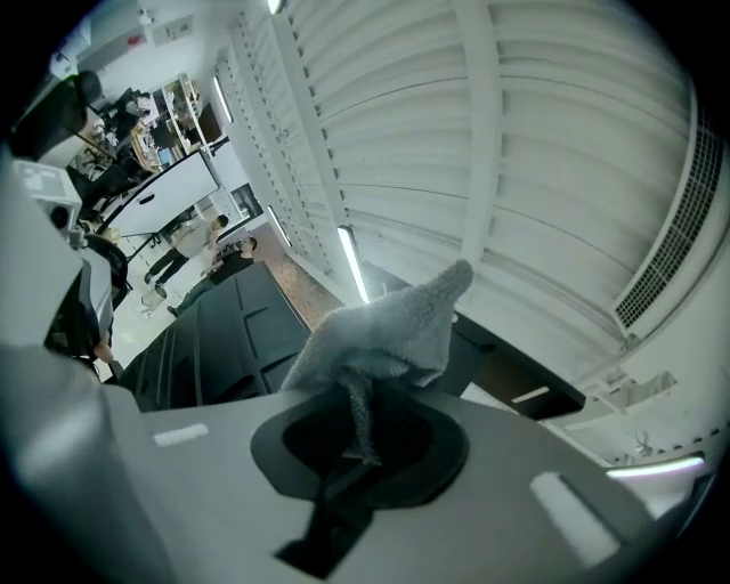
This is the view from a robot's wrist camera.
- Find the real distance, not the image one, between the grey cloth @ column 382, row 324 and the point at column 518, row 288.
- That's roughly 58.0 inches.
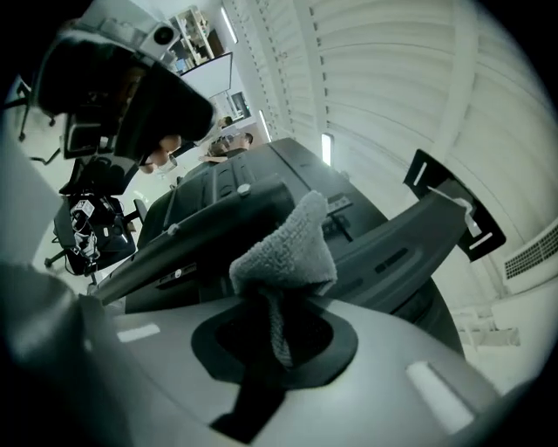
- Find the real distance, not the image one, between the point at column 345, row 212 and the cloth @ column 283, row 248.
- That's roughly 8.6 inches.
